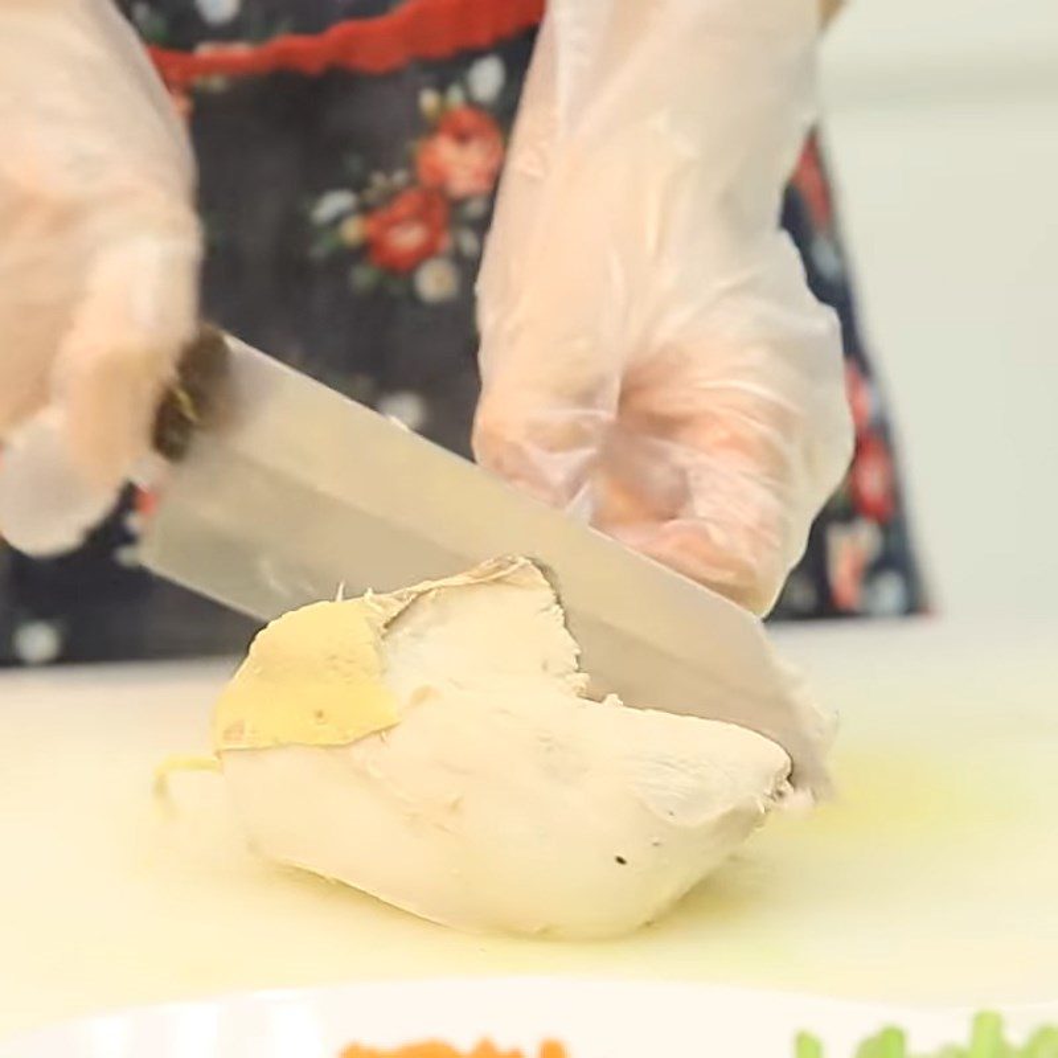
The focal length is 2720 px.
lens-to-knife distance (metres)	0.702
